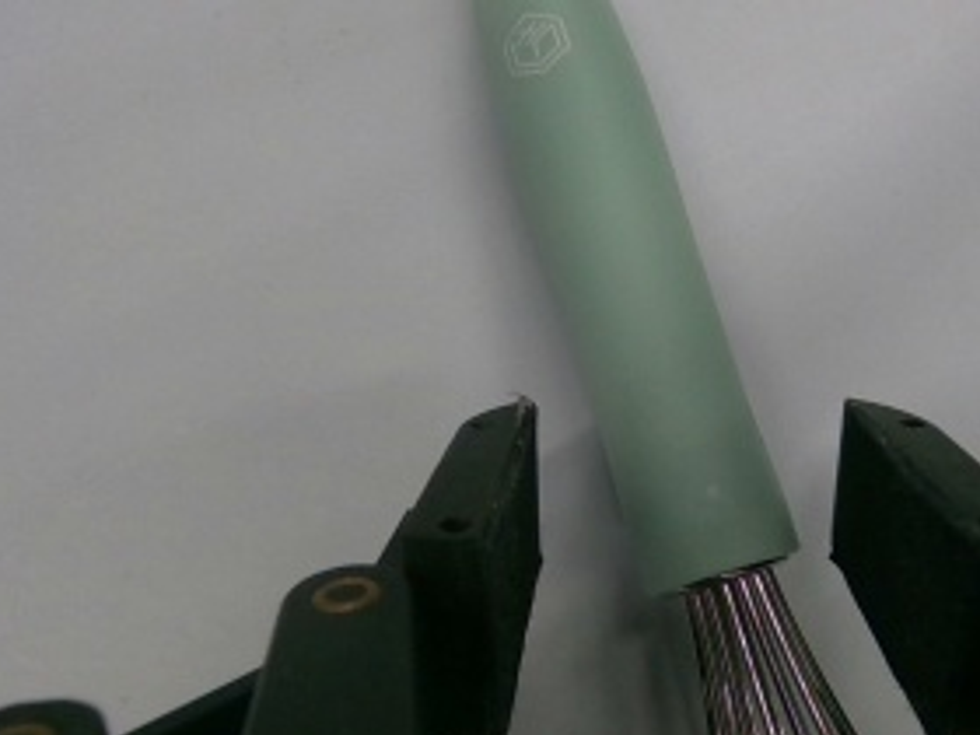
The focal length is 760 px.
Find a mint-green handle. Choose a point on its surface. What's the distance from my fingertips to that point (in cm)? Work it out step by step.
Where the fingertips would meet: pixel (678, 463), depth ≈ 11.2 cm
Mint-green handle: pixel (705, 505), depth ≈ 10.0 cm
Forward = object depth - fingertip depth = 10.0 - 11.2 = -1.2 cm
Right of the fingertips ≈ 0.2 cm
Down from the fingertips ≈ 0.5 cm
Total distance = √(forward² + right² + down²) = √((-1.2)² + 0.2² + 0.5²) = 1.3 cm
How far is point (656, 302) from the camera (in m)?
0.11
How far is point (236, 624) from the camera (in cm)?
11.9
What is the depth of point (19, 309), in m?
0.13
